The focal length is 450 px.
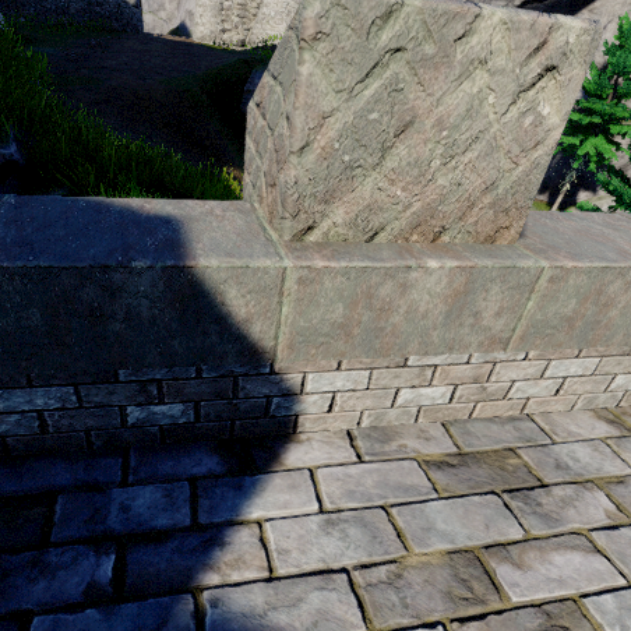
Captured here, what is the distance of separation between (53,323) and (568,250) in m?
2.66

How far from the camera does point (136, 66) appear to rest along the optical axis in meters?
19.3

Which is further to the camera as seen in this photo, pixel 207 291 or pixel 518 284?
pixel 518 284

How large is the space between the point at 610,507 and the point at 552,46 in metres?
2.25

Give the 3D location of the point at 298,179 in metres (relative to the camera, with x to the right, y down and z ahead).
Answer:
(-0.09, -0.61, 2.10)

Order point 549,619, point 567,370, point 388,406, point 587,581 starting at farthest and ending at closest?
1. point 567,370
2. point 388,406
3. point 587,581
4. point 549,619

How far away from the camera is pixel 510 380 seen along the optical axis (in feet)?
9.25

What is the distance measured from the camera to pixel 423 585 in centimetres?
188

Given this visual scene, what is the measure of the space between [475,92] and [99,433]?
94.2 inches

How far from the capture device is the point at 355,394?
252 centimetres

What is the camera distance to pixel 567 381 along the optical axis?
2977 mm

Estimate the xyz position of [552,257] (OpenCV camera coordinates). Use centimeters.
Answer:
(122, -28, 252)

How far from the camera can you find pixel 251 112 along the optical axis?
9.41 ft

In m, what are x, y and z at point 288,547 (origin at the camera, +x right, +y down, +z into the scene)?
(-0.12, 1.04, 1.89)

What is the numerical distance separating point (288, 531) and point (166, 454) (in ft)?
2.53

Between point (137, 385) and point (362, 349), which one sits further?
point (362, 349)

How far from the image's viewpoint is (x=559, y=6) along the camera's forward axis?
118ft

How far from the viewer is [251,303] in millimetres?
2029

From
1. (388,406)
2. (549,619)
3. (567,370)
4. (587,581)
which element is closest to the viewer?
(549,619)

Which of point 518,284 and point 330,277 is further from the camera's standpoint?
point 518,284

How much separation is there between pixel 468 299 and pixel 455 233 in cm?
37

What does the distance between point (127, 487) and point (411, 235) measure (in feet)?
6.26

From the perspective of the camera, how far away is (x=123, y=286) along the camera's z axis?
181cm
